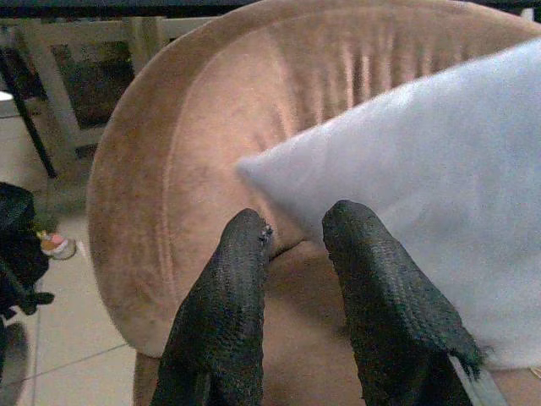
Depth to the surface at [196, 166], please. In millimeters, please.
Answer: 355
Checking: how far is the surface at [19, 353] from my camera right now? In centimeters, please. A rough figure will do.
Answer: 78
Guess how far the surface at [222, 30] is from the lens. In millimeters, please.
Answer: 444
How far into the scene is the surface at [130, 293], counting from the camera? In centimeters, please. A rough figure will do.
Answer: 33
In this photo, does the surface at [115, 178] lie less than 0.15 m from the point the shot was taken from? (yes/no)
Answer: No
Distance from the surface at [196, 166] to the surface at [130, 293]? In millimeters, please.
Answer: 141
